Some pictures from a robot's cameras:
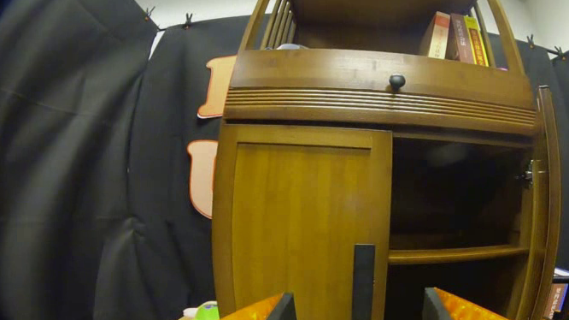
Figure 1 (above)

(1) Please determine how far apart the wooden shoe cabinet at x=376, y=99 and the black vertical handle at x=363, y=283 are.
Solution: It's about 32.3 centimeters.
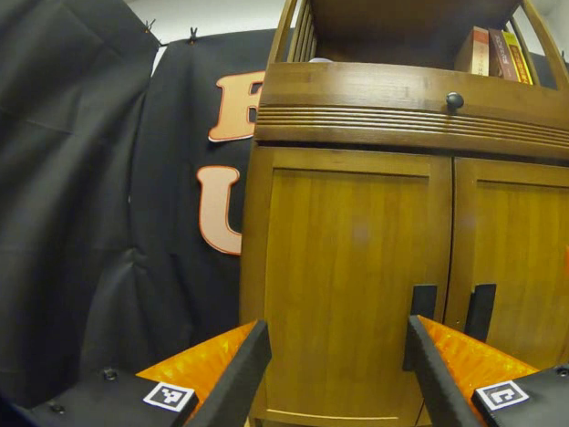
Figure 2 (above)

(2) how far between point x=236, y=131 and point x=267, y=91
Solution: About 54.9 centimeters apart.
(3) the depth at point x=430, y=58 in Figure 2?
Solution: Maybe 73.8 centimeters.
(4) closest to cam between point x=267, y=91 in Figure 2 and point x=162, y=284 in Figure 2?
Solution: Point x=267, y=91 in Figure 2, I think.
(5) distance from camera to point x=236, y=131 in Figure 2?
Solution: That's 93.7 centimeters.
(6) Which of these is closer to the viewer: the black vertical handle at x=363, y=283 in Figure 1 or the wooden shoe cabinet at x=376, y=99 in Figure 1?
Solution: That's the black vertical handle.
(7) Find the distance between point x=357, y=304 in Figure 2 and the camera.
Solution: Roughly 36.2 centimeters.
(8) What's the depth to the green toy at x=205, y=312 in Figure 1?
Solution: Somewhere near 63.2 centimeters.
